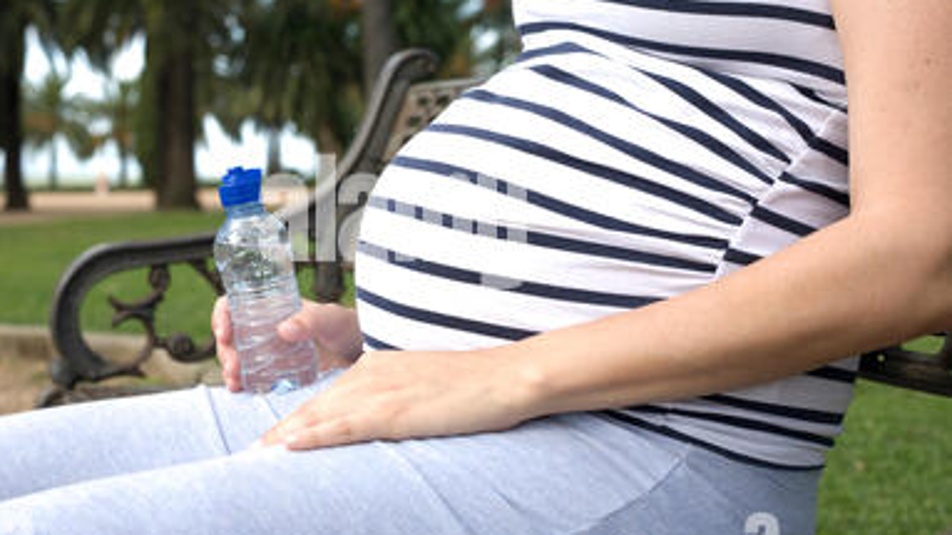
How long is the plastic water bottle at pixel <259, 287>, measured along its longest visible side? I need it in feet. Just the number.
0.6

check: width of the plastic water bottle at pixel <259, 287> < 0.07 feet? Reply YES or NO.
NO.

